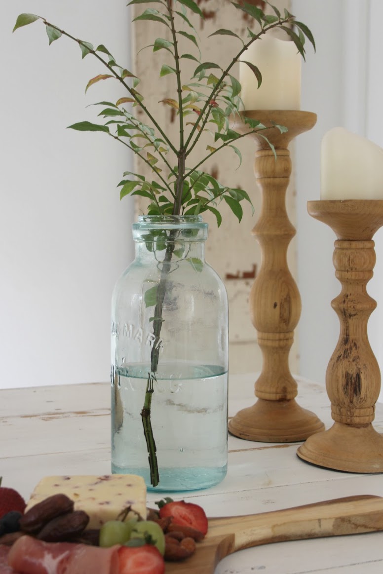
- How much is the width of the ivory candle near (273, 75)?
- 6.6 cm
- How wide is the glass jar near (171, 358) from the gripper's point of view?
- 10.5 cm
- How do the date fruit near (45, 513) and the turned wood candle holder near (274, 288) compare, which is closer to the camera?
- the date fruit
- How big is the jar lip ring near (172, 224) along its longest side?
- 6.9 cm
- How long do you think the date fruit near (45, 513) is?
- 4.3 cm
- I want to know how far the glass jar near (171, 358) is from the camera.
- 99.3 cm
